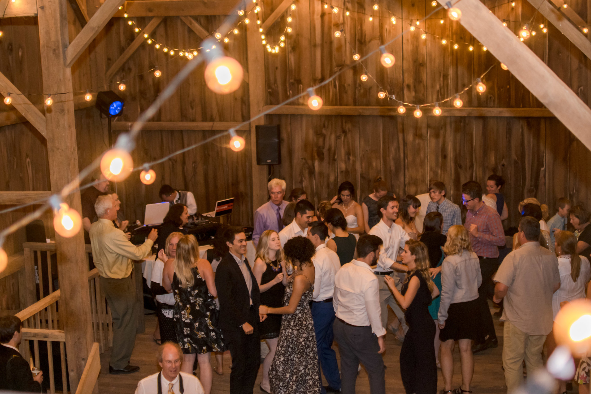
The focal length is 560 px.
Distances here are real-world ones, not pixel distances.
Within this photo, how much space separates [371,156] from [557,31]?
2812 mm

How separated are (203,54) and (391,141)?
10.3ft

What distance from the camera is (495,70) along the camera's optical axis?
7465 mm

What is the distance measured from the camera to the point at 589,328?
8.81 feet

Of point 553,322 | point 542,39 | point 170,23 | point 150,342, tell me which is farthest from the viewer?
point 170,23

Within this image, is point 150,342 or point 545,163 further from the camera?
point 545,163

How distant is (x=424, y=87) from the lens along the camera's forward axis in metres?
7.71

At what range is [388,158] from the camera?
26.0 ft

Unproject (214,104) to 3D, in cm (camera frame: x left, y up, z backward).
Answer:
(123, 141, -855)

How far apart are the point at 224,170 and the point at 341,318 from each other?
5.02 m

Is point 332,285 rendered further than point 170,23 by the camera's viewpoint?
No

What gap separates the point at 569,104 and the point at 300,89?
19.4ft

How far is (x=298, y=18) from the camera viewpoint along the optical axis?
7.92 metres

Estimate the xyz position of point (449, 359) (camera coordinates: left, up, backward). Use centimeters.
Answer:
(-123, -129, -447)

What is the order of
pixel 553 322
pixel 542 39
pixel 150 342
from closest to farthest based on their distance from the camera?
pixel 553 322
pixel 150 342
pixel 542 39

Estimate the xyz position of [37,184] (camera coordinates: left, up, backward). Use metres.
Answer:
(3.07, 0.15, -6.66)

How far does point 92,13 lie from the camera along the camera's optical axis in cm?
853

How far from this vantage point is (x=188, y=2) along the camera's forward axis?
27.1 ft

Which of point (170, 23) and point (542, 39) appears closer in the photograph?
point (542, 39)

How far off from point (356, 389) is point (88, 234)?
370cm

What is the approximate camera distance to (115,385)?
16.2ft

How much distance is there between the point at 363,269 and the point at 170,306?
1.93 meters

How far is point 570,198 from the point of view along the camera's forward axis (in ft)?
23.7
